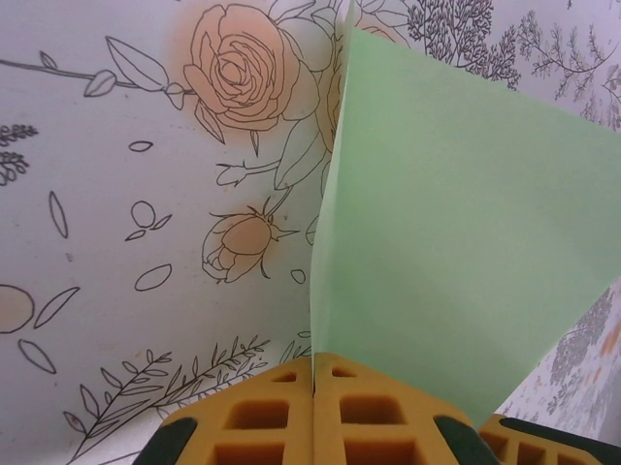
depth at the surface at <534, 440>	125 mm.
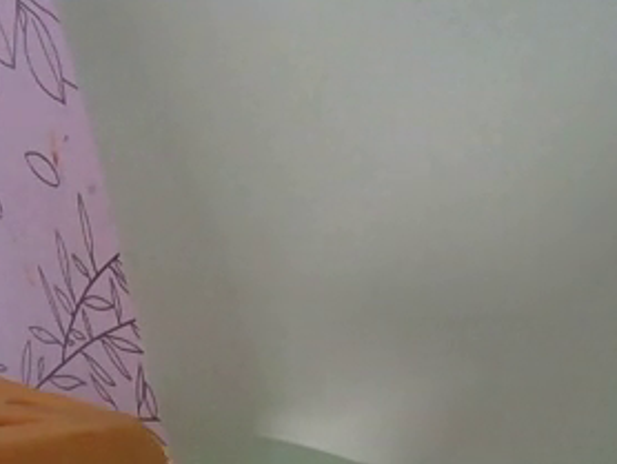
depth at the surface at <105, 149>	105 mm.
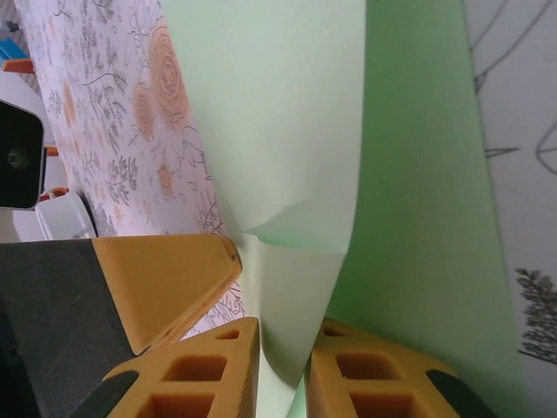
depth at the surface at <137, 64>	168 mm.
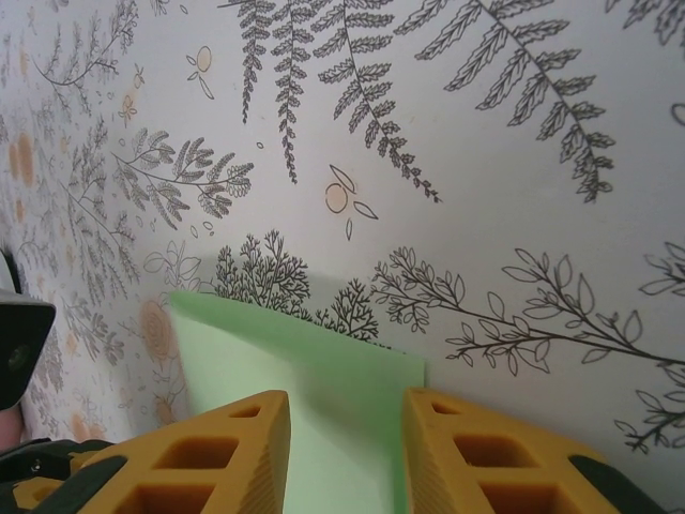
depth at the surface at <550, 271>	72 mm.
